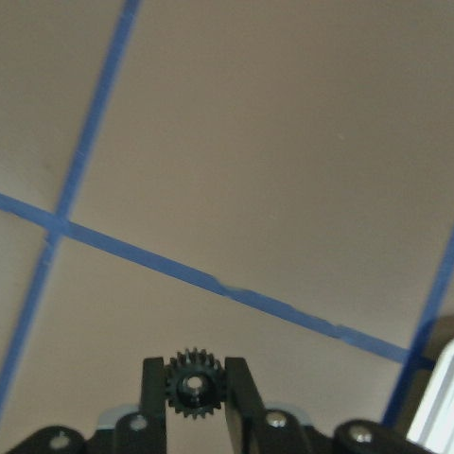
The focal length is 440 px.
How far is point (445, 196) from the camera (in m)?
0.274
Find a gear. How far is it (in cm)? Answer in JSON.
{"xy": [194, 374], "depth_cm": 15.3}
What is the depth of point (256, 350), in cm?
28.2
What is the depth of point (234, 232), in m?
0.278
